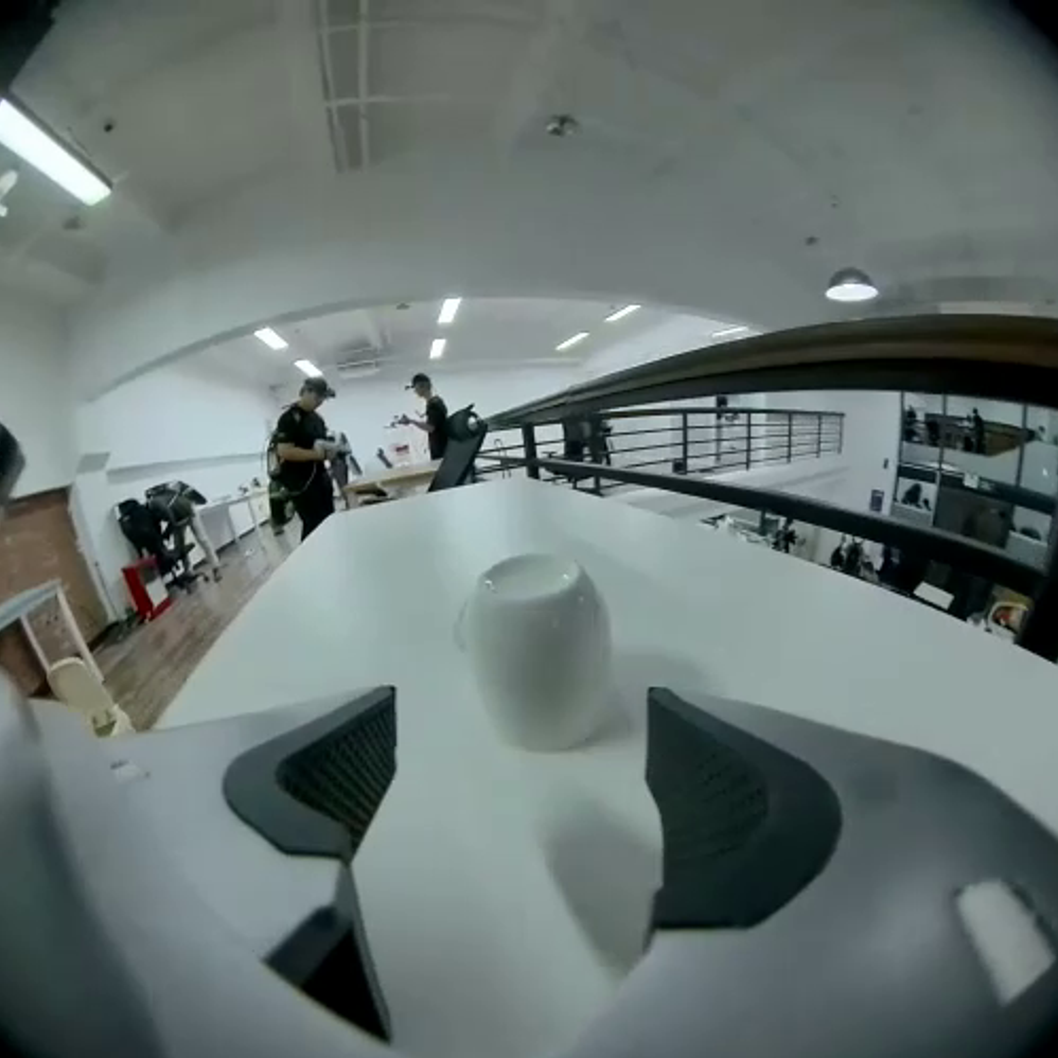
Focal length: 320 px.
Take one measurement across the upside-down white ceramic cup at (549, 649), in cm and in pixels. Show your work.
Physical size ≈ 6.5 cm
Edge pixels: (475, 680), (608, 625)
Apparent size = √((608 − 475)² + (680 − 625)²) = 144 px
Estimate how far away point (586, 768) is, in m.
0.132
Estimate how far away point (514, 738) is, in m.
0.145
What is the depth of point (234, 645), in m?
0.254
